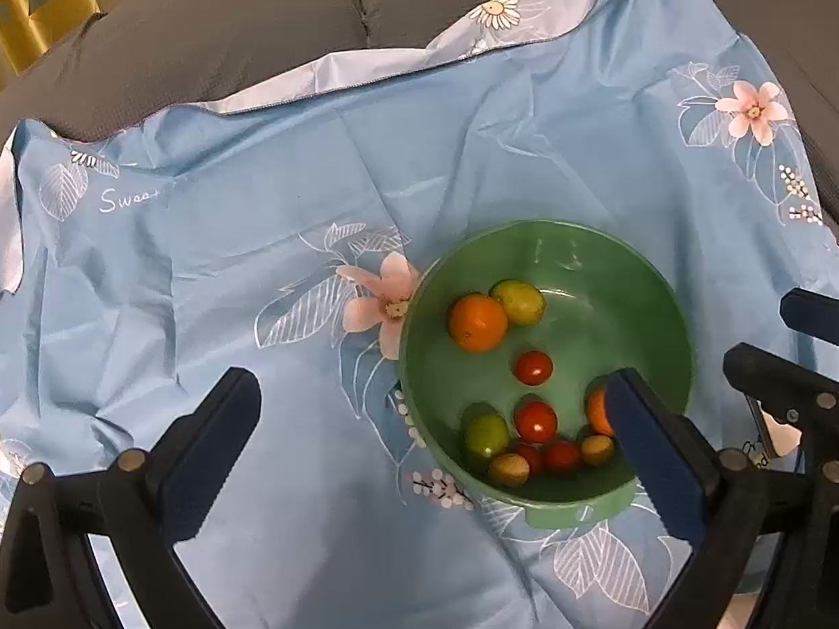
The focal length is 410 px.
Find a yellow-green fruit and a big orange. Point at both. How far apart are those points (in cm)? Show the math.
Yellow-green fruit: at (523, 304), depth ≈ 32.1 cm
Big orange: at (475, 320), depth ≈ 30.4 cm
Gap in the image plane ≈ 4.1 cm
Depth gap = 32.1 - 30.4 = 1.7 cm
Total distance = √(gap in the image plane² + depth gap²) = √(4.1² + 1.7²) = 4.4 cm
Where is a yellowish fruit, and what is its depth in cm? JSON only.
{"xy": [598, 448], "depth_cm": 25.9}
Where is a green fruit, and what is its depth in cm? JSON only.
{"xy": [486, 432], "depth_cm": 26.8}
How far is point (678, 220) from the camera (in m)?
0.393
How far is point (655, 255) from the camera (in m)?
0.377
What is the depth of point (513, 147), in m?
0.450
